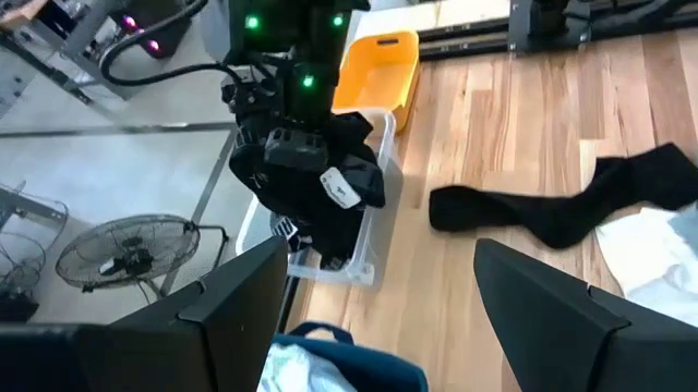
Input: Lateral offset, tool tip to the black garment at (319, 219)? Use a full sentence.
Output: In the left-right direction, the black garment at (319, 219) is displaced from the claw by 5.2cm to the left.
Input: What's the approach distance from the fingertips to the black garment at (319, 219)? Use a full sentence.
Output: The forward offset of the black garment at (319, 219) from the gripper's fingertips along the gripper's pointing direction is 31.2cm.
